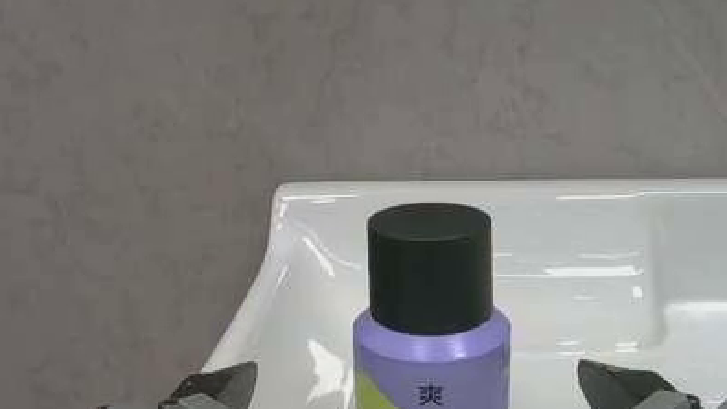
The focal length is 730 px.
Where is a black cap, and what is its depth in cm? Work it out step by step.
Pixel: (429, 251)
Edges: (369, 268), (490, 268)
Size in pixels = 490 - 369 = 121 px
Physical size: about 3.3 cm
Depth = focal length * physical size / size in pixels = 730 * 3.3 / 121 = 19.9 cm
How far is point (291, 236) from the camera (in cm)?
40.2
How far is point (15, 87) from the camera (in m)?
0.432
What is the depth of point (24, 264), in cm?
46.7
